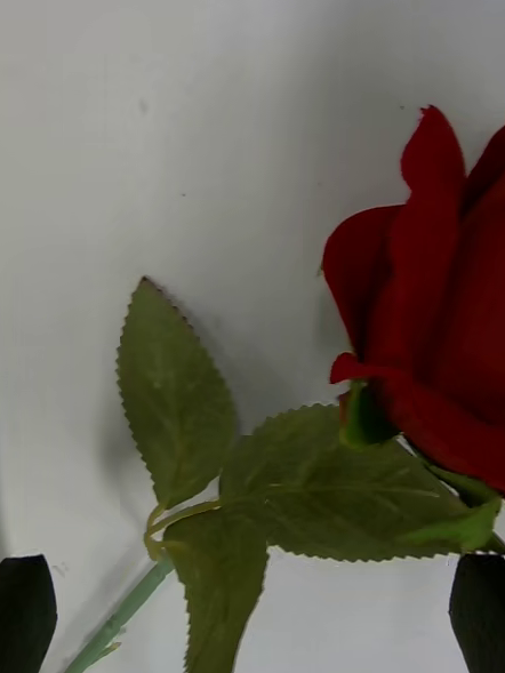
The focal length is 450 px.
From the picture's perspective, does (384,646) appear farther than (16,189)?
Yes

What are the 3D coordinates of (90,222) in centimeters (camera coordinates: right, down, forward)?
(-3.8, -2.7, 10.6)

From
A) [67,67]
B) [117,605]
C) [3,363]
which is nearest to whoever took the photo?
[67,67]

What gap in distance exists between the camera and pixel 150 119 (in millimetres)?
100

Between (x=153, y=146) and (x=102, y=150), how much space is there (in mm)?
12

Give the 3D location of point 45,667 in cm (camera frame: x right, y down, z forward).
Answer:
(-7.5, 11.9, 15.5)

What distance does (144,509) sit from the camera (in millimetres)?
135

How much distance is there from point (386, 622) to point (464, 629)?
0.279ft

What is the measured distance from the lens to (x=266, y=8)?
0.095 m

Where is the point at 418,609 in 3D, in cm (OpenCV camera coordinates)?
(6.0, 9.9, 16.0)

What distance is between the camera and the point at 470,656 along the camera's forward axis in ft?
0.284

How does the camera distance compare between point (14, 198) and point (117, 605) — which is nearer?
point (14, 198)

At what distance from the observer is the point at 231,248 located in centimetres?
11.1

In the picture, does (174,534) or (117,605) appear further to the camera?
(117,605)

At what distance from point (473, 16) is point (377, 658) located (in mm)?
204

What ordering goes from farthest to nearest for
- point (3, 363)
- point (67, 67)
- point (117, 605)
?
1. point (117, 605)
2. point (3, 363)
3. point (67, 67)

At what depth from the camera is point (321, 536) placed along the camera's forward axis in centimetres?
11.0

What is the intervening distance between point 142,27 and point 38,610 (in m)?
0.120

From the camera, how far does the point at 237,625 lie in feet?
0.280

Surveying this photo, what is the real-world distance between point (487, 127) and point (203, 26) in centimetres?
6.8

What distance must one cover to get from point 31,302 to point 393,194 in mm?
93

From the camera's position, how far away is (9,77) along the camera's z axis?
0.095m

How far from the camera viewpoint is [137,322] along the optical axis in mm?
114
